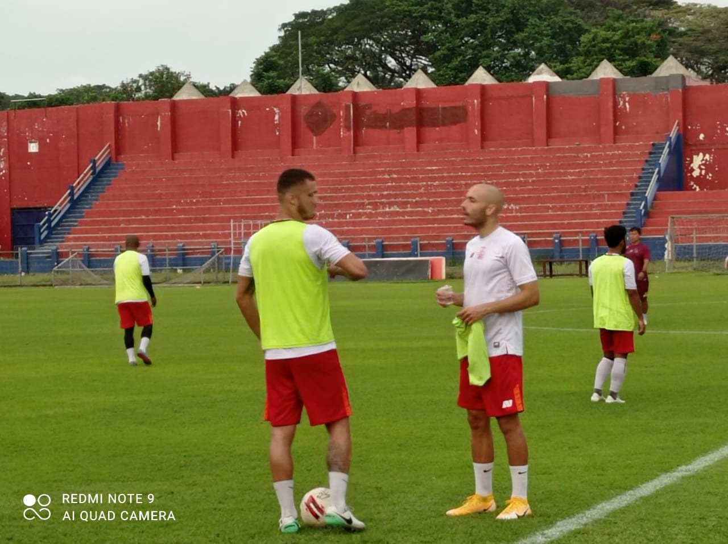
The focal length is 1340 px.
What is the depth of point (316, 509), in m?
7.88
